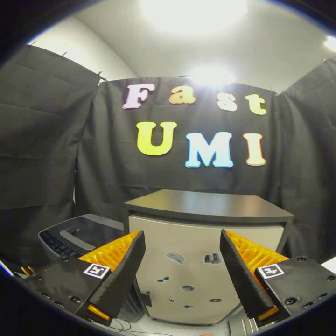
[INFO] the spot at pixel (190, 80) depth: 1193 mm
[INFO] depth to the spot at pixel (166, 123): 1188 mm
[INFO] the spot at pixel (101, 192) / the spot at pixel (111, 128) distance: 590 mm
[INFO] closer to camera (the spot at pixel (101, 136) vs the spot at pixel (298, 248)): The spot at pixel (298, 248)
